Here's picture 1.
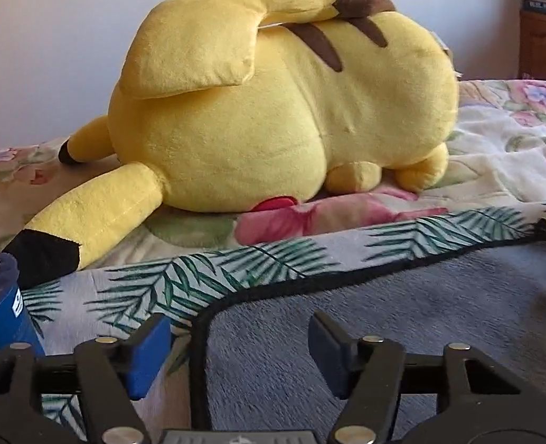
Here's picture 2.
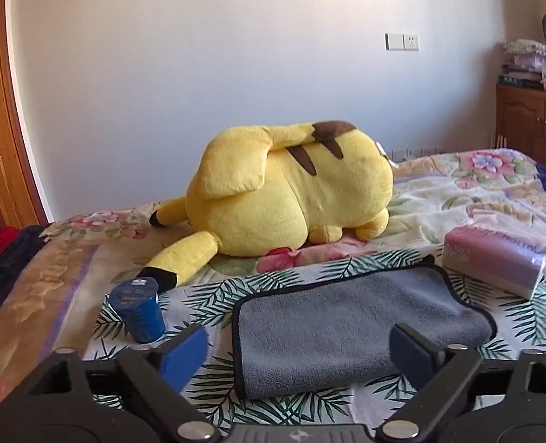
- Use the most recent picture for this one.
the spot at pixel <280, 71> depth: 57.3 inches
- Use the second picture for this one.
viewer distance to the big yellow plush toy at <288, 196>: 23.1 inches
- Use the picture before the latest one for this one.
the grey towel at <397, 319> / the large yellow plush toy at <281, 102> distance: 8.5 inches
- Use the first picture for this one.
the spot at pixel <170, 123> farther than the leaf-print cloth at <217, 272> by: 1.8 inches
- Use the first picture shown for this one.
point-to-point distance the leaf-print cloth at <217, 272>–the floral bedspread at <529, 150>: 19.3 inches
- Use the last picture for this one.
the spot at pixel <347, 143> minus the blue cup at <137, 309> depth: 8.9 inches
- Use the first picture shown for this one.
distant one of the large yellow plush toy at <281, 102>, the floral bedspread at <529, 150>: the floral bedspread
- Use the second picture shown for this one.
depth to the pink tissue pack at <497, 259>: 15.6 inches
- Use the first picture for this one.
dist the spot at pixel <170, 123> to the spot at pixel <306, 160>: 5.1 inches
